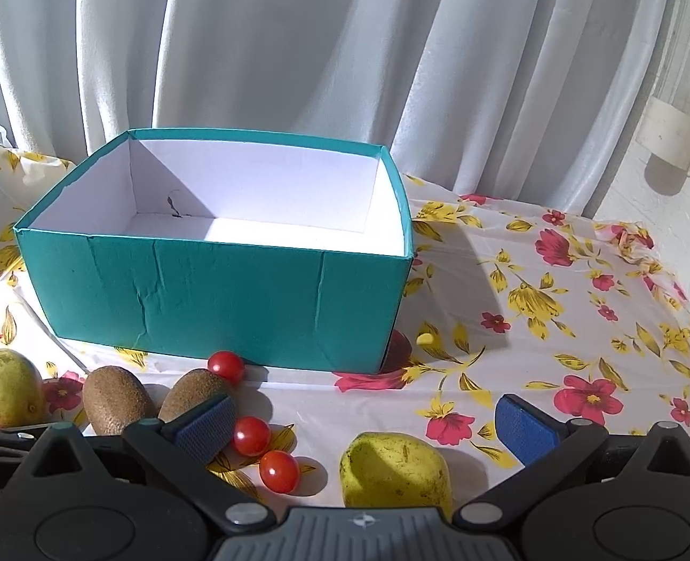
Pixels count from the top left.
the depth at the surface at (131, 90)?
About 43.3cm
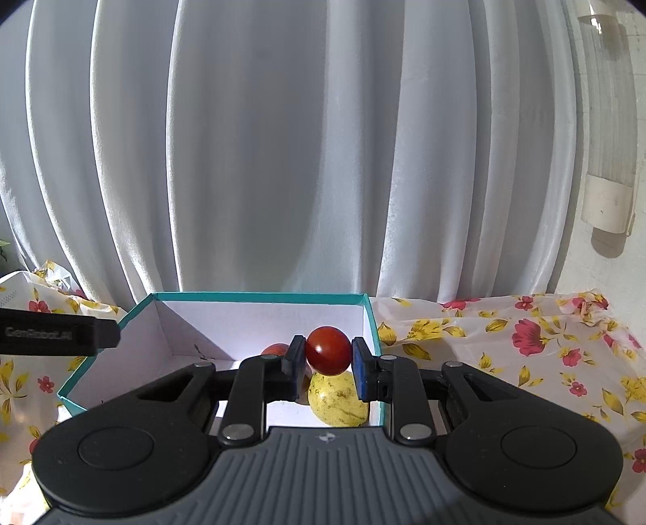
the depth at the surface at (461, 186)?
About 43.2cm
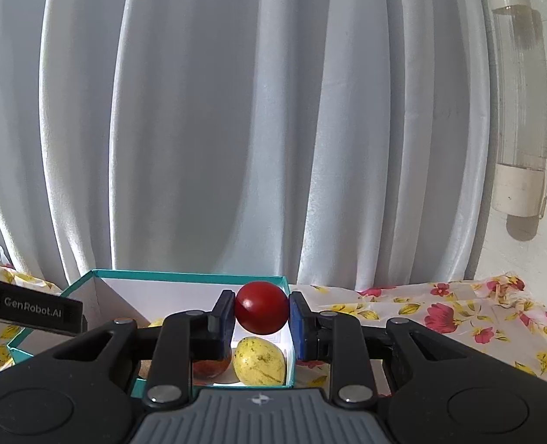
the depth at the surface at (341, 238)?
About 58.1cm
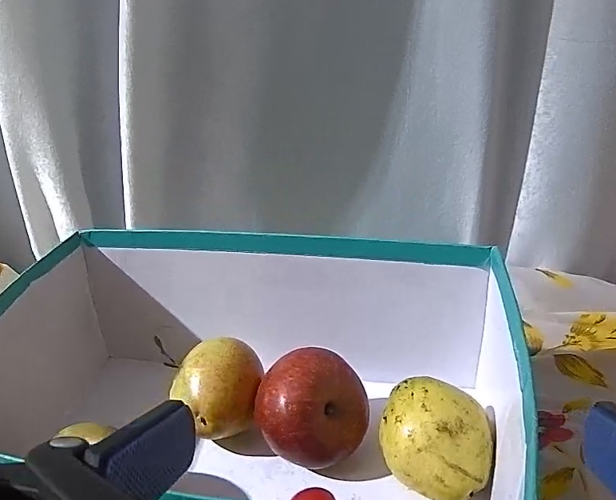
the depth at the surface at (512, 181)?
About 49.7cm
